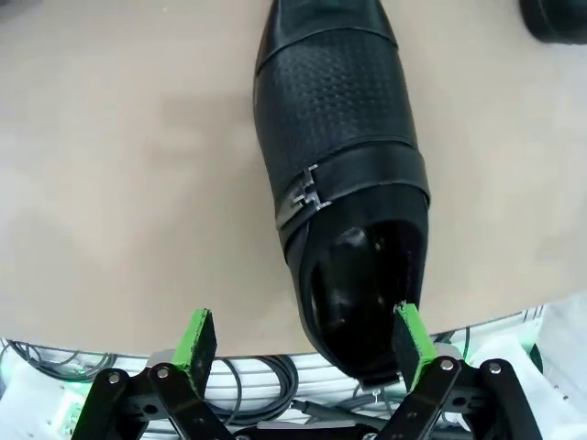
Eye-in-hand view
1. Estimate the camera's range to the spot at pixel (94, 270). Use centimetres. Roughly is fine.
It's roughly 23 cm from the lens.
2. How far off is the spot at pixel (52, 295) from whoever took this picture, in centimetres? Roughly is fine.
The depth is 23 cm.
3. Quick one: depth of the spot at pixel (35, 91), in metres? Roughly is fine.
Roughly 0.18 m.
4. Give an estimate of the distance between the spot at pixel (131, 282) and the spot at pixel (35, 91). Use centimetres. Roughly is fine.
My estimate is 17 cm.
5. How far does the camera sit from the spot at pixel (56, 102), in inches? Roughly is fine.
8 in or so.
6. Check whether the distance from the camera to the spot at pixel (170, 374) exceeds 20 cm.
no
